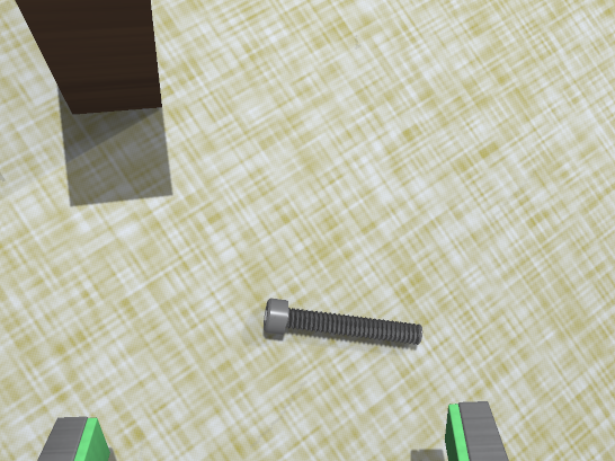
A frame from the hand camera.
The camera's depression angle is 77°.
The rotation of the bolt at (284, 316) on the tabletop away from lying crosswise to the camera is 7°.
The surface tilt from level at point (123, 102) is 90°.
